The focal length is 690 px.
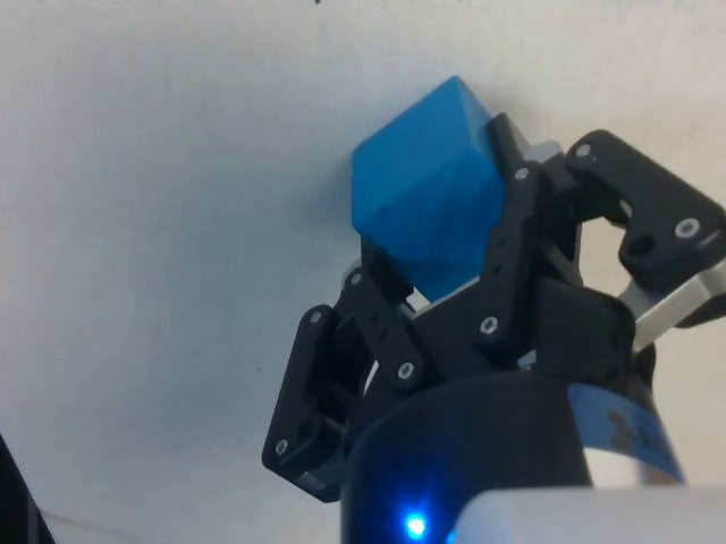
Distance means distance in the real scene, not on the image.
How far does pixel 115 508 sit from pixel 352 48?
0.346 metres

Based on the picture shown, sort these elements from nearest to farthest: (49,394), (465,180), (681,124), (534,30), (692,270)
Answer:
(692,270) → (465,180) → (534,30) → (681,124) → (49,394)

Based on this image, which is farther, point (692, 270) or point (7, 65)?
point (7, 65)

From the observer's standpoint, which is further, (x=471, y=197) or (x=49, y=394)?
(x=49, y=394)

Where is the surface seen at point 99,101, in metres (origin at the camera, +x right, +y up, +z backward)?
(-0.098, 0.068, -0.257)

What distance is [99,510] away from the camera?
0.452 m

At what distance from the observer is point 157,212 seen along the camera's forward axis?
0.290 meters

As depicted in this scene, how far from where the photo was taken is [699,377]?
35.0cm

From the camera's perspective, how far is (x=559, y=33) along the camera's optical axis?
0.236 meters

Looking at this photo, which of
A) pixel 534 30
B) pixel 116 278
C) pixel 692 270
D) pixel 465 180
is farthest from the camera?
pixel 116 278

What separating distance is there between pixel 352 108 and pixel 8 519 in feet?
1.238

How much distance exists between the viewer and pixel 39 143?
0.270m

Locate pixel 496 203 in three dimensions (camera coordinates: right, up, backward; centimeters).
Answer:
(4.1, 2.5, -21.4)

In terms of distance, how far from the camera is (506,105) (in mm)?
254

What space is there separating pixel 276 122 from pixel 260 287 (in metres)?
0.085

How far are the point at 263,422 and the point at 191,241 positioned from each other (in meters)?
0.129

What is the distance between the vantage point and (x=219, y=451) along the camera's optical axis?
404mm

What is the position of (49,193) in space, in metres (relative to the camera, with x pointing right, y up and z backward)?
(-0.130, 0.037, -0.286)

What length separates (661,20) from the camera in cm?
23.2

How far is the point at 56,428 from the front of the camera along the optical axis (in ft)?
1.292

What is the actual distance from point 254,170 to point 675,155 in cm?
16.3

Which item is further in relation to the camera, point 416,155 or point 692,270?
point 416,155

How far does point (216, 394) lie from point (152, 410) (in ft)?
0.130
